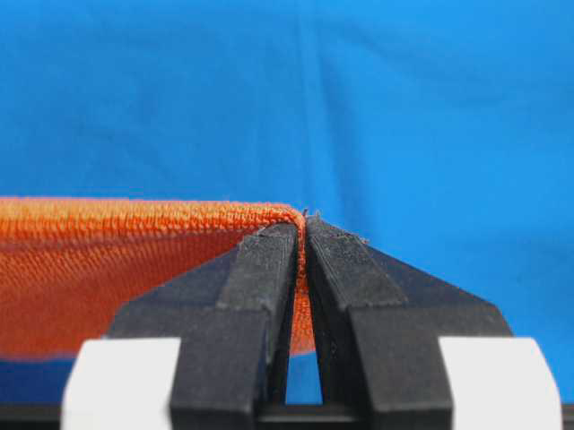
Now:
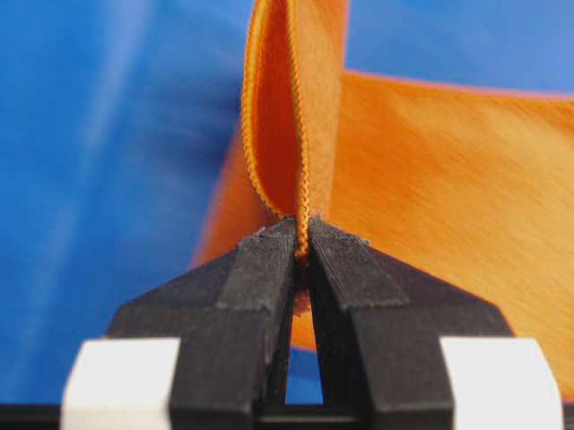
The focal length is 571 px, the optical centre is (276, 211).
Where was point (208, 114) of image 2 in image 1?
out of view
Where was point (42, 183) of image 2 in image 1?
out of view
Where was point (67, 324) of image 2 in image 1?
out of view
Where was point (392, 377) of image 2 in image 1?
on the gripper
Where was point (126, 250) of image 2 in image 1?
out of view
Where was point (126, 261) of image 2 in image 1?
out of view
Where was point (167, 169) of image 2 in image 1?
out of view
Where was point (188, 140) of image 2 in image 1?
out of view
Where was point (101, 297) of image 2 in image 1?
out of view
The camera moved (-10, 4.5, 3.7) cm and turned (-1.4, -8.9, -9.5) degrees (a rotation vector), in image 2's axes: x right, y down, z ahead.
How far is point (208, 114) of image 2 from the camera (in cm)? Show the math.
In image 1: out of view, so can't triangulate
Estimated depth: about 28.7 cm
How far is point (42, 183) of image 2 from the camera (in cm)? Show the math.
In image 1: out of view, so can't triangulate
Estimated depth: about 27.7 cm
